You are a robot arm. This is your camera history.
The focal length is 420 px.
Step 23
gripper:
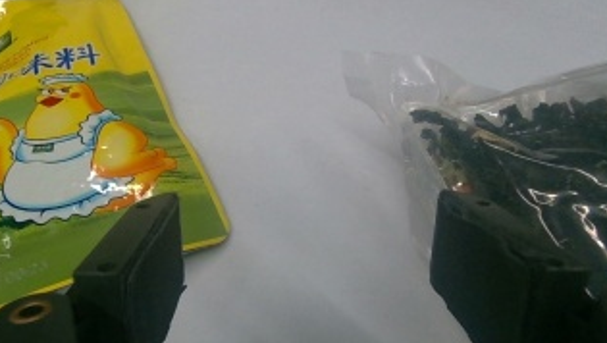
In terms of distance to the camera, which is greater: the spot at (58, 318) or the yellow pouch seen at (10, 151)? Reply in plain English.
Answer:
The yellow pouch seen at (10, 151) is further.
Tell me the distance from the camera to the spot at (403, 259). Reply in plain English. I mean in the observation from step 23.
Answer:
14.4 cm, roughly.
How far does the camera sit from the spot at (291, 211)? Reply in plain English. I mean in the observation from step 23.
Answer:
Roughly 15.5 cm.
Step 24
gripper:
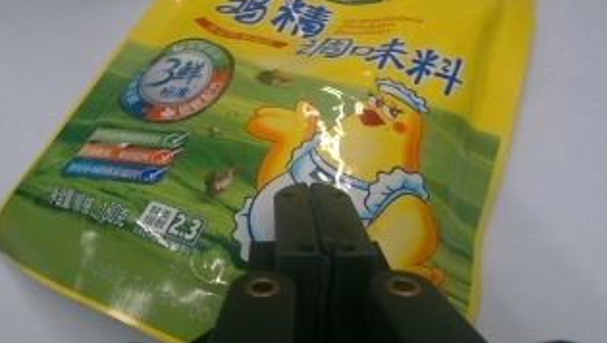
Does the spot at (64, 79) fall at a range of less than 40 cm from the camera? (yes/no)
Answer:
Yes
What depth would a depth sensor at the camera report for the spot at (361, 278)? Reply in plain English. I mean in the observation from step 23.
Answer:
Looks like 13.9 cm.
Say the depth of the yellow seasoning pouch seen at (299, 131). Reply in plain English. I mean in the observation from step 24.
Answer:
It's roughly 13.0 cm from the lens.
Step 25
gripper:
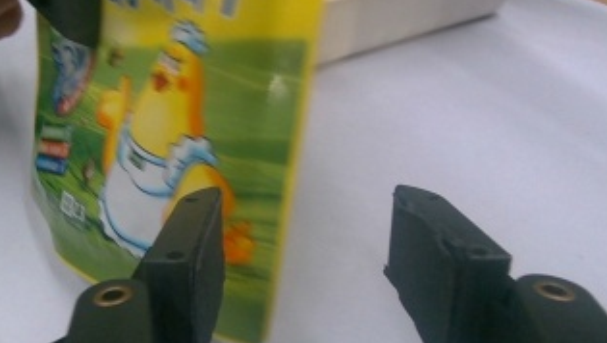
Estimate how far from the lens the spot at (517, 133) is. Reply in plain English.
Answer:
That's 25.6 cm.
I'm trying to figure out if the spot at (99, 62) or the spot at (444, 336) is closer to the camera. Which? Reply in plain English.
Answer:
The spot at (444, 336) is the nearer one.
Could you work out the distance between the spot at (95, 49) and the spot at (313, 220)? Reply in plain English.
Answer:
Just about 12.0 cm.
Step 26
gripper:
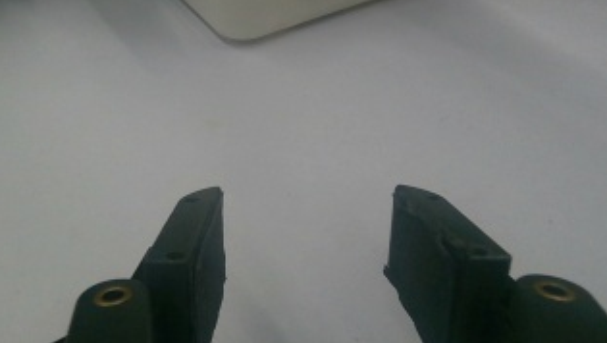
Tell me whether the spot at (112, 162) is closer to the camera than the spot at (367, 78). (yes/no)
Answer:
Yes
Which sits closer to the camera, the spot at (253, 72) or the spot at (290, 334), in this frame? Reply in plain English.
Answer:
Looks like the spot at (290, 334).
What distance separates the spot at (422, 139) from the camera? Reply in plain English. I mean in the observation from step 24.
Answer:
It's roughly 12.7 cm from the lens.
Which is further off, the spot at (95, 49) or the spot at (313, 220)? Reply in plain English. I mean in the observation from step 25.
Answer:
It would be the spot at (313, 220).
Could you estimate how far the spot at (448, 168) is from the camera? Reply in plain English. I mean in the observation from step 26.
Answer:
It's about 20.3 cm away.
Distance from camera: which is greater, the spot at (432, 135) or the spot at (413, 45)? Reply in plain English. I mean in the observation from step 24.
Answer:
The spot at (413, 45) is further away.
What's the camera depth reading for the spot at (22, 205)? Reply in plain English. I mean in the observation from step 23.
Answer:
I'd say 13.0 cm.
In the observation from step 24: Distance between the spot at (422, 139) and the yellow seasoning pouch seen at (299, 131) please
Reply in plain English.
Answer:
I get 3.7 cm.
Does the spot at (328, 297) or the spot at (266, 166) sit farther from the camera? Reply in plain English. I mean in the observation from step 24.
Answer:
Probably the spot at (266, 166).
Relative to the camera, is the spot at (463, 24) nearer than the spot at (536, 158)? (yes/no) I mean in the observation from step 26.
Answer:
No
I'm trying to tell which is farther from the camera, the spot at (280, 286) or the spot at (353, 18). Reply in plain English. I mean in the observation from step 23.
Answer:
It's the spot at (353, 18).
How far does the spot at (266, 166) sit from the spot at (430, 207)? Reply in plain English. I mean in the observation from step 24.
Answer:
About 4.6 cm, straight-line.
